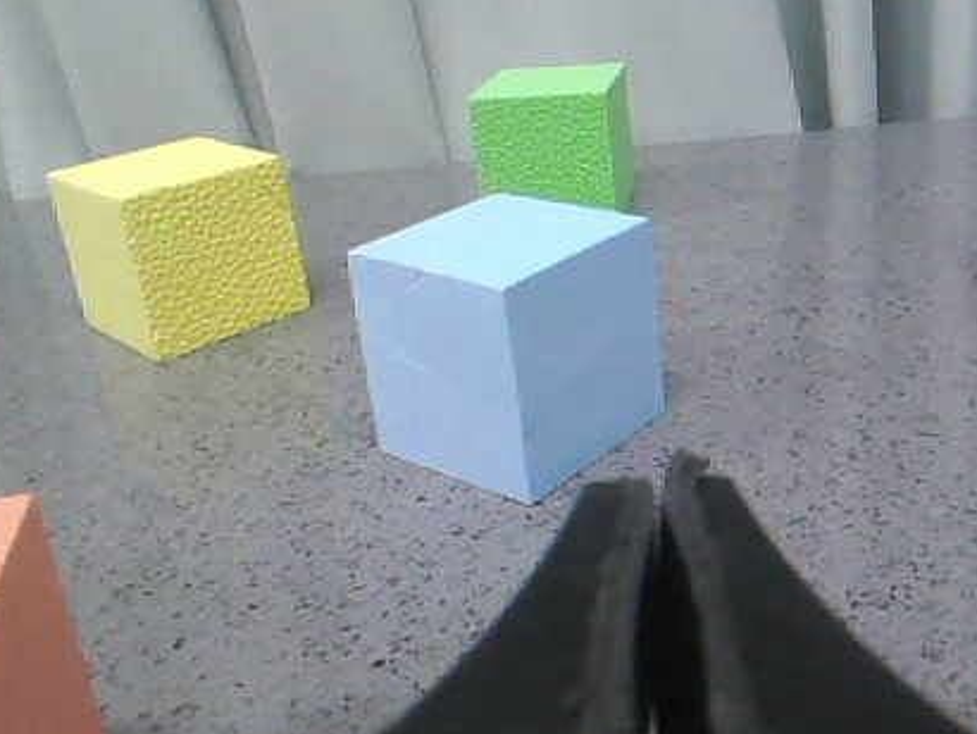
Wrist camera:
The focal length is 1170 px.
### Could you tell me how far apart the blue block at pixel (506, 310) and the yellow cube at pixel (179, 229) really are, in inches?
About 7 inches apart.

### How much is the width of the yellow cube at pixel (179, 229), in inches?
Approximately 3 inches.

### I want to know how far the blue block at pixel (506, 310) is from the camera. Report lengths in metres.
The blue block at pixel (506, 310) sits about 0.28 metres away.

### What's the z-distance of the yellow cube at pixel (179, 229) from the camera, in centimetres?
Depth: 40 centimetres.

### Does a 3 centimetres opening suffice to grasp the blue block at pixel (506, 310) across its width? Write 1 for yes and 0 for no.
0

